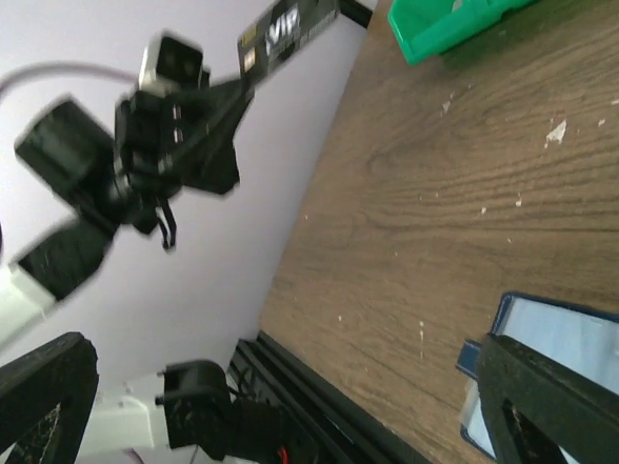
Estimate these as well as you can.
The black card at pixel (287,27) is located 21.8 centimeters from the end effector's fingertips.
